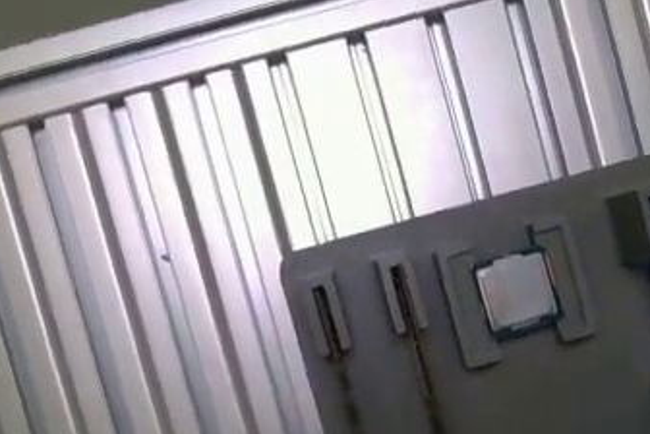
the grey parts fixture z-depth (millimeters) = 369
est. distance the grey parts fixture at (548, 425) to the small square chip at (513, 291) (millimeters) = 68
true width of the small square chip (millimeters) = 34
